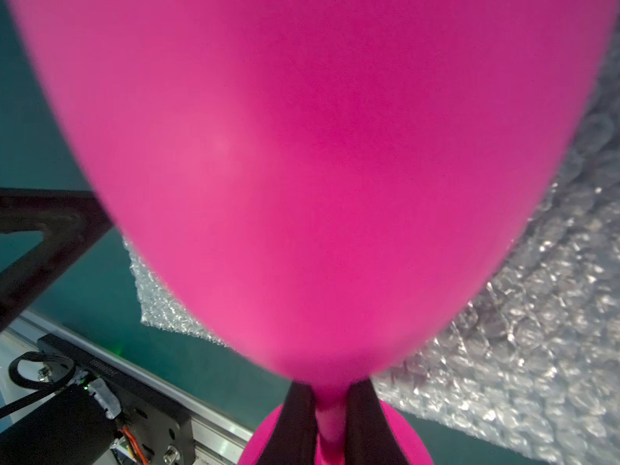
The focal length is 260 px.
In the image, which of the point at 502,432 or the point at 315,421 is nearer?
the point at 315,421

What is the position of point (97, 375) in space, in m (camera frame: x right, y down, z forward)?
(-0.184, 0.116, 0.242)

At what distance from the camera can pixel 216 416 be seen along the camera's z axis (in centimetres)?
19.8

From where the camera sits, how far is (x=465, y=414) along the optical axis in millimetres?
113

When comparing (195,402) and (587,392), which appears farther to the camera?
(195,402)

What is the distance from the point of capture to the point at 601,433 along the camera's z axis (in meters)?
0.092

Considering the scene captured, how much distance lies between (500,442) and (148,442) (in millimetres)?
263

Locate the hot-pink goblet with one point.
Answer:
(314, 181)

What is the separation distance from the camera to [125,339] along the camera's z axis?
0.225 meters

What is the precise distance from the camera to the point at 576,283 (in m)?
0.083

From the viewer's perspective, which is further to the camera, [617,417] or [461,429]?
[461,429]

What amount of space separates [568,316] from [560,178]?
0.045m

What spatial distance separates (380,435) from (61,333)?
1.119ft

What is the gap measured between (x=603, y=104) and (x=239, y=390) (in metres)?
0.216

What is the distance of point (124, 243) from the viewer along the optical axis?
0.597ft

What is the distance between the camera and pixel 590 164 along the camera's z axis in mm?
73

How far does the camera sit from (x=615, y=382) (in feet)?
0.283

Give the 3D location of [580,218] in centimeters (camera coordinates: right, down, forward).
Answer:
(8.5, -0.4, 7.7)
